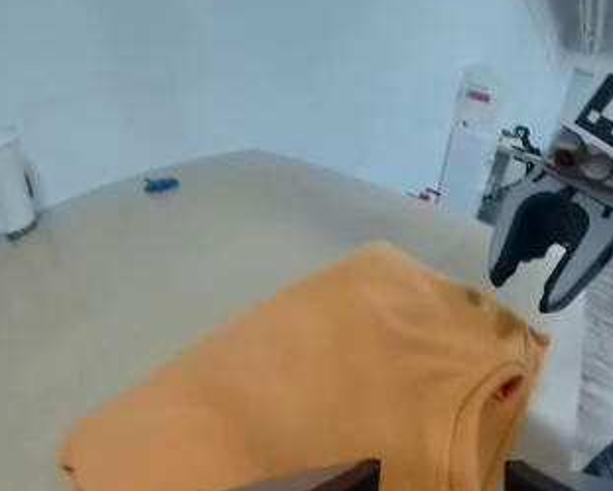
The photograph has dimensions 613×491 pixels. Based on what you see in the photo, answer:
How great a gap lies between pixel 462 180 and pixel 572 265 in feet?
7.012

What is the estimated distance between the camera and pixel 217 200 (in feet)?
2.042

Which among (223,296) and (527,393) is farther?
(223,296)

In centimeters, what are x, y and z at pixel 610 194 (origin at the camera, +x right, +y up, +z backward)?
(21.6, 5.6, -15.0)

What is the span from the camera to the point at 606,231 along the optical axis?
0.146 meters

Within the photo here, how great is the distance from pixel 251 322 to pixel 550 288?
0.860ft

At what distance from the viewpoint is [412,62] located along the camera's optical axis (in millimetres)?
1433

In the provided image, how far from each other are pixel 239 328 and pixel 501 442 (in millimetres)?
245

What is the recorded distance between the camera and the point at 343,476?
6.7 centimetres

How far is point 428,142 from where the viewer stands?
1841mm

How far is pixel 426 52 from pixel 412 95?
0.254m

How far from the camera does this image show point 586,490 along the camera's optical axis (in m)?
0.031

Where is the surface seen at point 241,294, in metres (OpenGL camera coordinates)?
(-0.071, -0.051, -0.342)

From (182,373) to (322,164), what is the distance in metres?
1.139

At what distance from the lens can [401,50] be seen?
52.56 inches

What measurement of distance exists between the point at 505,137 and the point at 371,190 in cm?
318.4

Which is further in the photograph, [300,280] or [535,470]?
[300,280]

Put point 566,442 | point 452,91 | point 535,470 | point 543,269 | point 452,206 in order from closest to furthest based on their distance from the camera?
1. point 535,470
2. point 566,442
3. point 543,269
4. point 452,91
5. point 452,206

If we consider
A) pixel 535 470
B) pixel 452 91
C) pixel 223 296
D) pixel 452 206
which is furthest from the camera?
pixel 452 206

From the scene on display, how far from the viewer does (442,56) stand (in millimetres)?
1574

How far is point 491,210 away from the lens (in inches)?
116.11

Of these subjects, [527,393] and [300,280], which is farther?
[300,280]

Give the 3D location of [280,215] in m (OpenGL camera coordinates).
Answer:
(-0.043, 0.050, -0.544)
